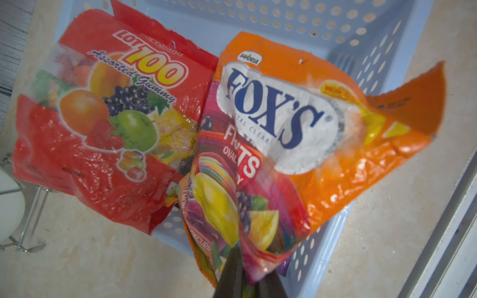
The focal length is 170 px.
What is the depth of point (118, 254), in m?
0.263
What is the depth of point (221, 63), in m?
0.123
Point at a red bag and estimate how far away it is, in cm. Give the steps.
Pixel: (90, 115)
Edge pixels: (75, 195), (154, 20)
Size in pixels = sqrt((154 - 75)^2 + (195 - 20)^2) = 192 px
Physical size ≈ 16.2 cm
Depth = focal length * physical size / size in pixels = 170 * 16.2 / 192 = 14.3 cm
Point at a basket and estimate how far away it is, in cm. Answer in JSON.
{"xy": [335, 25], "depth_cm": 16.6}
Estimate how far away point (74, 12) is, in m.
0.188
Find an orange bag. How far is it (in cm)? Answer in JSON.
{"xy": [335, 167], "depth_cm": 5.5}
